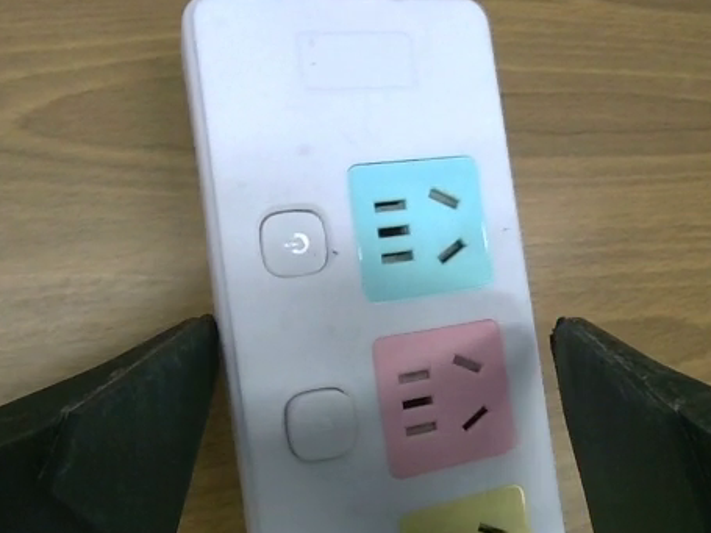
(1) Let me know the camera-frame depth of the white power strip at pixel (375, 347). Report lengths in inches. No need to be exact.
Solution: 6in
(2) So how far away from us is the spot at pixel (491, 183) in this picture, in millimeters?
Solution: 152mm
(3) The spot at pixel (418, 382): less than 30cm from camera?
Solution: yep
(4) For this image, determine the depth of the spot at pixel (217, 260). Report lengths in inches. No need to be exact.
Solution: 5in
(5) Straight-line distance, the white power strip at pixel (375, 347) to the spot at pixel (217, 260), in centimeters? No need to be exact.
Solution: 4cm
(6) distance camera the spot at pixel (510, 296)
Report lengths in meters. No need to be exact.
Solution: 0.15m
